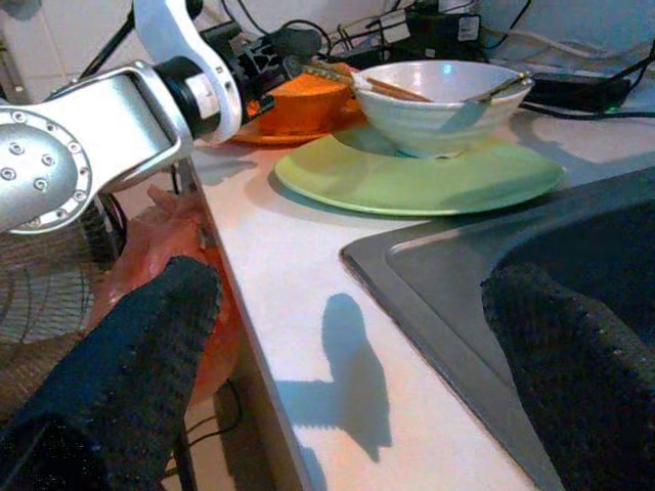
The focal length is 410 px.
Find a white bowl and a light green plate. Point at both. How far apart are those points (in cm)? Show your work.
White bowl: pixel (437, 128), depth ≈ 32.8 cm
Light green plate: pixel (351, 169), depth ≈ 36.0 cm
Difference in the image plane ≈ 7.2 cm
Depth difference = 36.0 − 32.8 = 3.2 cm
Distance = √(difference in the image plane² + depth difference²) = √(7.2² + 3.2²) = 7.9 cm
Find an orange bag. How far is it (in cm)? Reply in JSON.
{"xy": [167, 230], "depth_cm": 47.1}
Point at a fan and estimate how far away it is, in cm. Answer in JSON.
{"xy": [51, 271], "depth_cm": 51.1}
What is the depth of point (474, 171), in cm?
33.8
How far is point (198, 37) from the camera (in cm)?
25.4
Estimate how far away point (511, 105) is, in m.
0.327
